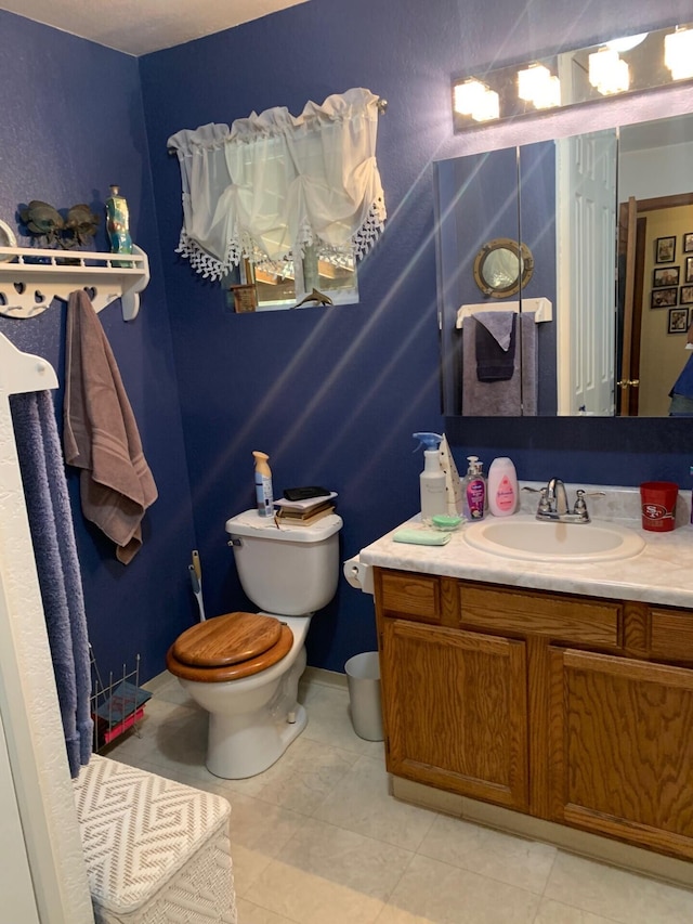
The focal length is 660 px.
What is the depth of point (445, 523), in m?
1.96
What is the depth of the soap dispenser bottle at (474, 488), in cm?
203.7
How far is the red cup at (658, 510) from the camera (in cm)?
181.3
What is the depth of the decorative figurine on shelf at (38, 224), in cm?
211.7
